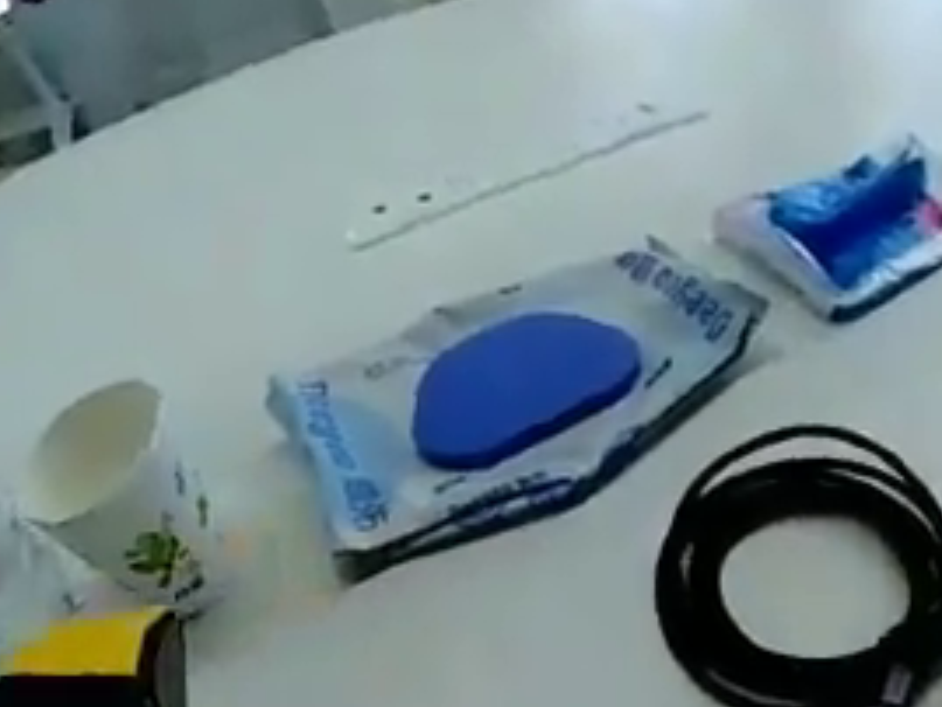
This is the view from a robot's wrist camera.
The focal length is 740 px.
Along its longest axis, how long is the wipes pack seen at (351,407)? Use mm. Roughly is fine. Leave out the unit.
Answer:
207
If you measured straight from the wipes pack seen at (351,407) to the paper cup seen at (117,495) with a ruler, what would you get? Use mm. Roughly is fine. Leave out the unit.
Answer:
131
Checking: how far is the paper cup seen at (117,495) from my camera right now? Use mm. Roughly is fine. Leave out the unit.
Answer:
211
